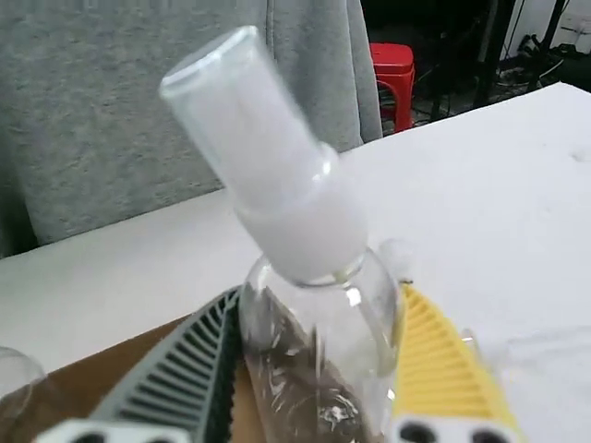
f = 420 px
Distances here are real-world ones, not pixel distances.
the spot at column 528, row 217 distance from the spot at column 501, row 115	22.7 centimeters
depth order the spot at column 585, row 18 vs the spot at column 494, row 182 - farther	The spot at column 585, row 18
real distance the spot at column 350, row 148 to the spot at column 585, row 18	216.5 centimeters
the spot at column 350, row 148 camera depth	51.9 centimeters
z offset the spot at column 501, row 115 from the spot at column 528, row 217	16.8 centimeters
